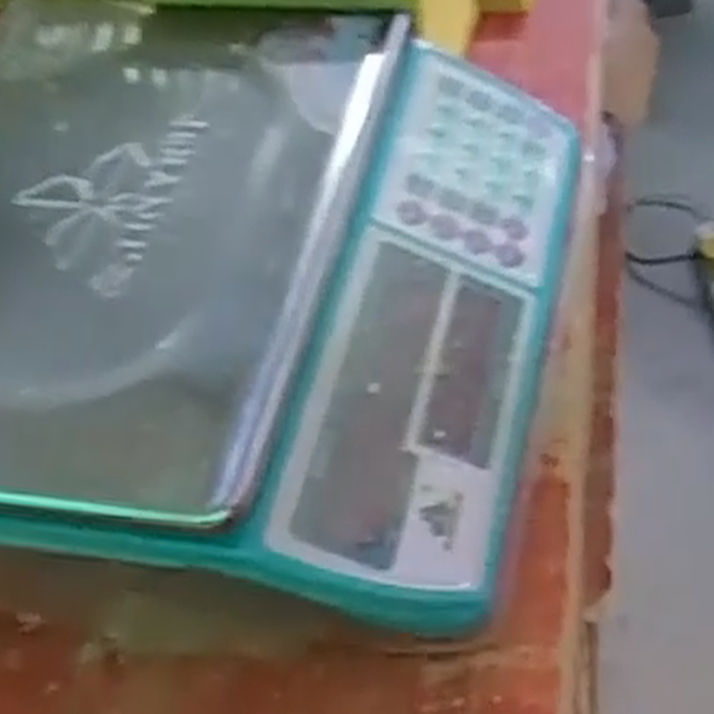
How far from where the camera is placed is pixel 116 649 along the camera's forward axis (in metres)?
0.505

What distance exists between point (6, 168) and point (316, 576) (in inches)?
9.66

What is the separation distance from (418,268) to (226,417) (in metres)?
0.121

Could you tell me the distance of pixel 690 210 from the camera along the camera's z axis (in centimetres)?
171.5

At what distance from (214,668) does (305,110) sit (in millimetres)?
250

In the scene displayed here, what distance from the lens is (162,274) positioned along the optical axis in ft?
1.601

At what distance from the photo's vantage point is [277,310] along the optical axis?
472 millimetres

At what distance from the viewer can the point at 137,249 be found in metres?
0.500

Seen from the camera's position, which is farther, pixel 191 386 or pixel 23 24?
pixel 23 24

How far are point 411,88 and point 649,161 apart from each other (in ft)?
4.602

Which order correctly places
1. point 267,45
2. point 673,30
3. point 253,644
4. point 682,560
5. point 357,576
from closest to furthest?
1. point 357,576
2. point 253,644
3. point 267,45
4. point 682,560
5. point 673,30

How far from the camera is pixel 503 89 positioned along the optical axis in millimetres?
587

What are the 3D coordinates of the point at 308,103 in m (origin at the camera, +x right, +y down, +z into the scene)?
(-0.022, -0.119, 0.529)

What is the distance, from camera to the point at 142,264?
492 millimetres

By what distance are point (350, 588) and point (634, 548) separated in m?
1.014

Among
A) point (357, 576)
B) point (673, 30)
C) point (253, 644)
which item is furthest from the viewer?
point (673, 30)

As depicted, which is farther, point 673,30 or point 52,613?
point 673,30

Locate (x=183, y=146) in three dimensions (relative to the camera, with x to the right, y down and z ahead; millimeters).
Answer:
(-80, -99, 535)

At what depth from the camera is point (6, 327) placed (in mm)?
487

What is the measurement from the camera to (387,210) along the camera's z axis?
0.520 meters

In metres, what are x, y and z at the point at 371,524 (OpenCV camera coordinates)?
(0.006, 0.065, 0.447)

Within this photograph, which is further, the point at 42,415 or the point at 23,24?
the point at 23,24

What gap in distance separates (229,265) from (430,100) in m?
0.150
